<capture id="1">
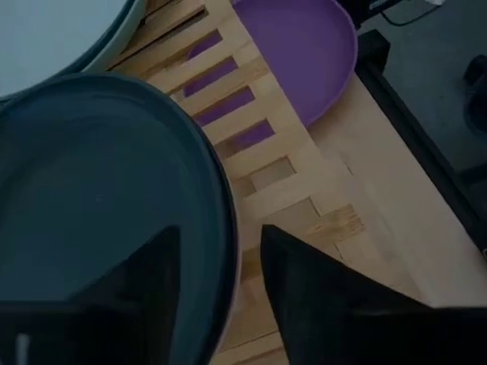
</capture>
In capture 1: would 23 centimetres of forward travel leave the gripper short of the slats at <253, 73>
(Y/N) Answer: N
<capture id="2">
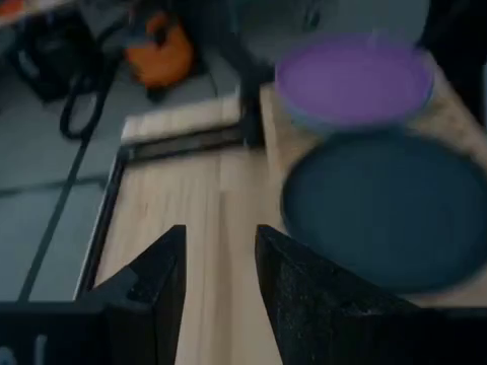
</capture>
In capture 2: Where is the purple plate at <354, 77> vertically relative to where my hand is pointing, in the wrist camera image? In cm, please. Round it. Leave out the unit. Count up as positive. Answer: 4
